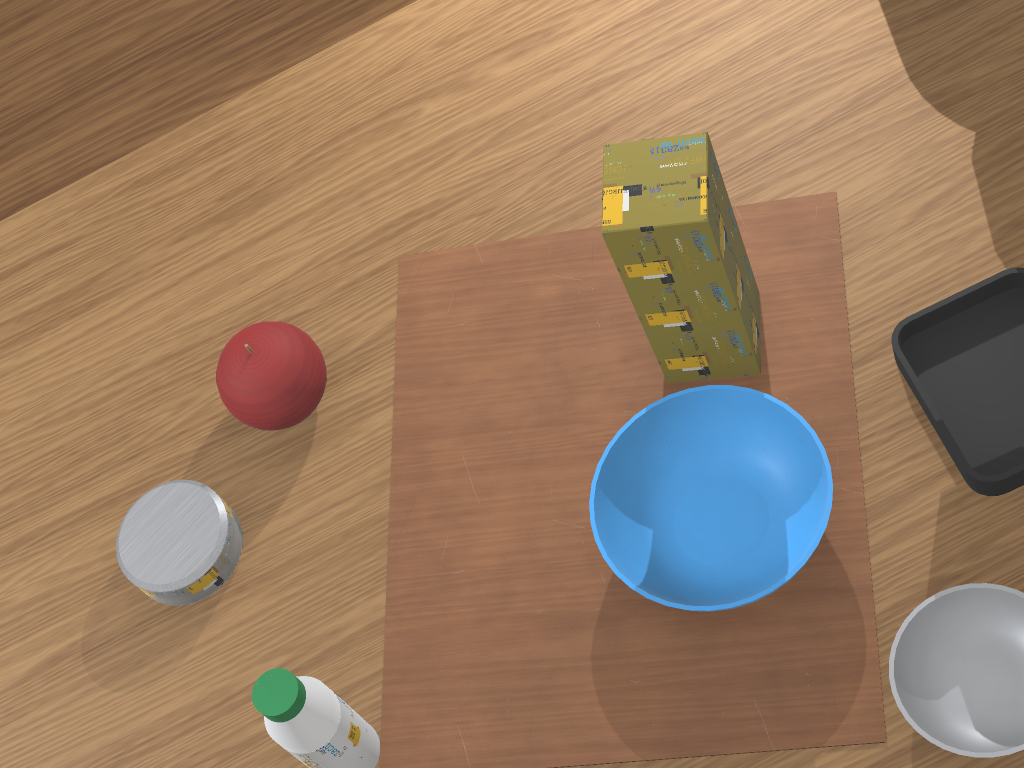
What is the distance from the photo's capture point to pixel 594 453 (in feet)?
4.219

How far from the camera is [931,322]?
1.254 meters

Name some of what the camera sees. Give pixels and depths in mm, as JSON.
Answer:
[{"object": "can", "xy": [179, 542], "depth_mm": 1305}, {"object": "box", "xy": [682, 256], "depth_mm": 1146}]

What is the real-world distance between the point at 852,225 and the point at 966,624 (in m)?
0.308

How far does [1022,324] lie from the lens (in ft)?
4.072

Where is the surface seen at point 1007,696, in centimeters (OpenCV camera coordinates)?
(29.9, 18.8, 113.1)

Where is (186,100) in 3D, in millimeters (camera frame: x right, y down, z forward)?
(-442, -385, 2550)

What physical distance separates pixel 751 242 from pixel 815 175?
0.228 feet

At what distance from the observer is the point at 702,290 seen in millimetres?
1182

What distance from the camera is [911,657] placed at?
1148mm

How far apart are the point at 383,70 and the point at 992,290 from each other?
525 mm

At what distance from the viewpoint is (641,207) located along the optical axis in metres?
1.127

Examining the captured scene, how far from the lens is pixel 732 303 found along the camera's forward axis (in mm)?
1194

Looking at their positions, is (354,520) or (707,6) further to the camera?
(707,6)

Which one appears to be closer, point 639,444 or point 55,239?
point 639,444

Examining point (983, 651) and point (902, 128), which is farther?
point (902, 128)

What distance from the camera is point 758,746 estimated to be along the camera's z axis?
1.161 metres

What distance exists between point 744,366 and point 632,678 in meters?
0.226
